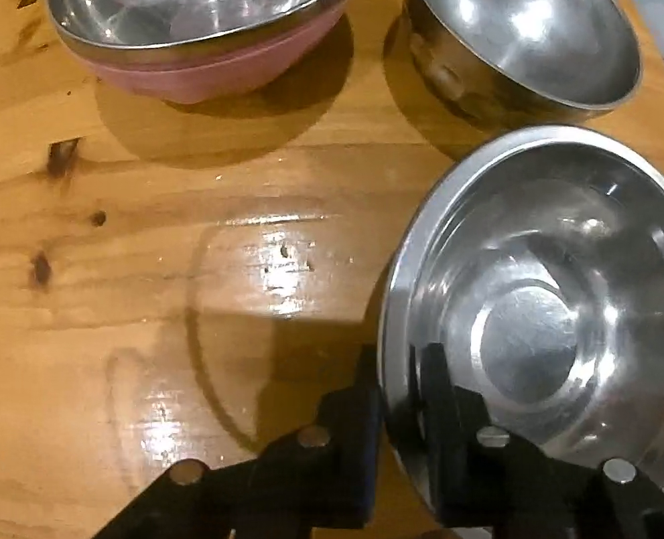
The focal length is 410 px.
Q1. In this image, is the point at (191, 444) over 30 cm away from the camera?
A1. no

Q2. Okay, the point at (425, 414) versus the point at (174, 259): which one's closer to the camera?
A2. point at (425, 414)

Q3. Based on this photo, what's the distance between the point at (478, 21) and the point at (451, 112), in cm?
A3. 4.4

